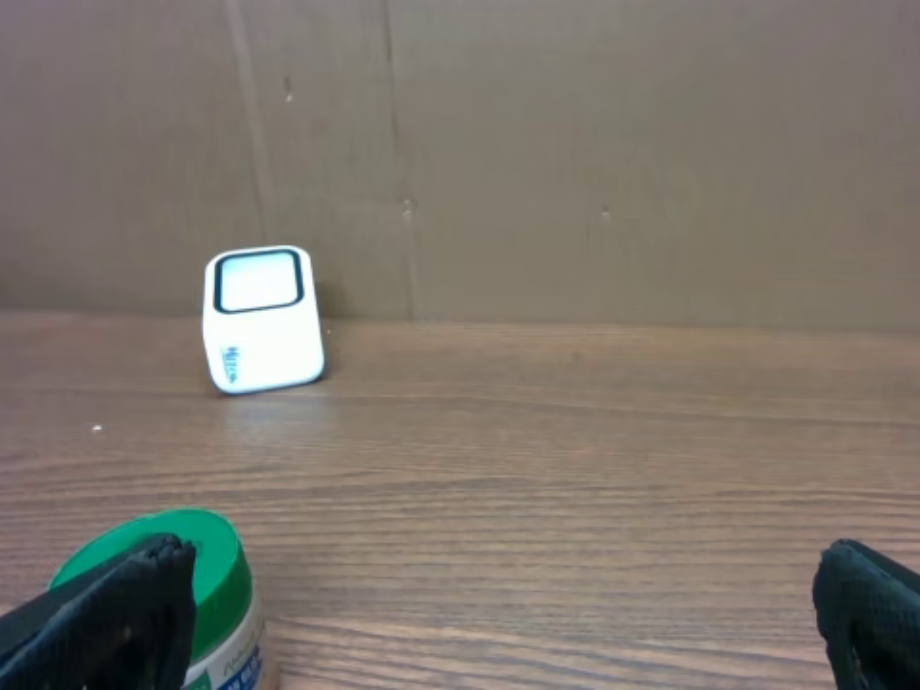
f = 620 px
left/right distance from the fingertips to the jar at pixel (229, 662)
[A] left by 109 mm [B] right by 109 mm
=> A
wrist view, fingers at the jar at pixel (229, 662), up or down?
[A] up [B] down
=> B
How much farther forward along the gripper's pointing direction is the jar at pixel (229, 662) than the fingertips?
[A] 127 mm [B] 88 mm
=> B
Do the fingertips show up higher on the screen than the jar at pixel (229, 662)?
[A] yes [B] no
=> A
